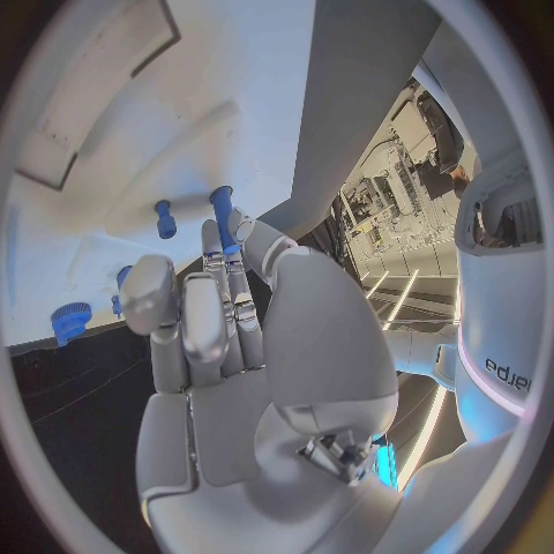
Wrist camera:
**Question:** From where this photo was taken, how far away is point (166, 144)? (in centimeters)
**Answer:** 6.0 centimeters.

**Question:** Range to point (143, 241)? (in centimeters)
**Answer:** 11.0 centimeters.

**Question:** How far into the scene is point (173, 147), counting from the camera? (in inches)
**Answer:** 2.5 inches.

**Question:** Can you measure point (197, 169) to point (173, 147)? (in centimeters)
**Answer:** 2.6 centimeters.

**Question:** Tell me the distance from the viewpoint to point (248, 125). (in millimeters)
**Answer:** 83 millimeters.

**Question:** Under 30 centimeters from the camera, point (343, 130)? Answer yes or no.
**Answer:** Yes.

